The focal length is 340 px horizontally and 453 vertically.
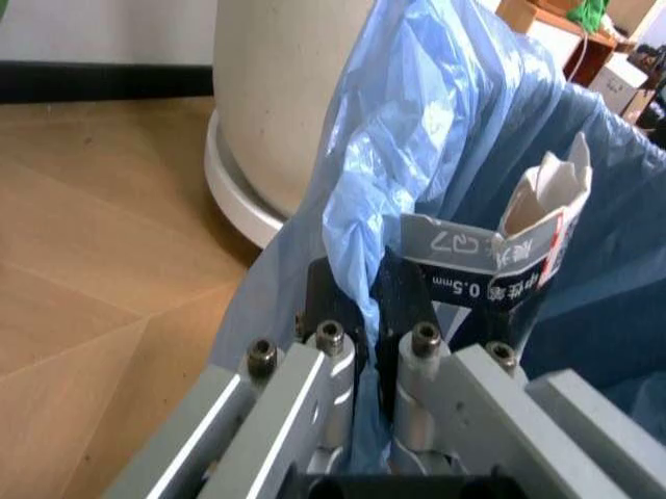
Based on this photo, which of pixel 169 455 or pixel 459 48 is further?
pixel 459 48

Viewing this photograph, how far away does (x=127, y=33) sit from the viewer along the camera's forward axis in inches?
26.91

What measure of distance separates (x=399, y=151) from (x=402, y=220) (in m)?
0.018

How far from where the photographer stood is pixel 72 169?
590 millimetres

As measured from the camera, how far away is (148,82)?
75.1cm

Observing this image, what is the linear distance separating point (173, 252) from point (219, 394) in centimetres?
55.8

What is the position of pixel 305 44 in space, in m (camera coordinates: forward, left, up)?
(0.395, 0.030, 0.181)

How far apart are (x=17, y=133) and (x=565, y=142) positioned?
0.803 m

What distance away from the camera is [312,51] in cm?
39.6

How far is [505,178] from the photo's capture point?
0.187m

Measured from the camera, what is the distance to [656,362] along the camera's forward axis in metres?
0.194

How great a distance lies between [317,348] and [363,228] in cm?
3.0

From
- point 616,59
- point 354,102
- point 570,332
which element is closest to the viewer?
point 354,102

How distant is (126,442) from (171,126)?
0.526 m

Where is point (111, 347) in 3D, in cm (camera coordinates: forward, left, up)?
(45.7, 30.1, -10.2)

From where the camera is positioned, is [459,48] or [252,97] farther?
[252,97]

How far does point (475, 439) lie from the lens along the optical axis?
0.070m

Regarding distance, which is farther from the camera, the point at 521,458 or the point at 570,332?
the point at 570,332

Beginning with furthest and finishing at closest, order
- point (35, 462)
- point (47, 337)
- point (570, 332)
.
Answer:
point (47, 337)
point (35, 462)
point (570, 332)

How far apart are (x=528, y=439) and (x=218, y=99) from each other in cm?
54.2

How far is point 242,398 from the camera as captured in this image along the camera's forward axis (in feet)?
0.263

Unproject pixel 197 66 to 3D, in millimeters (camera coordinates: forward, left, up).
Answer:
(805, 321, 330)

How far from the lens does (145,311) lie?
0.501 metres
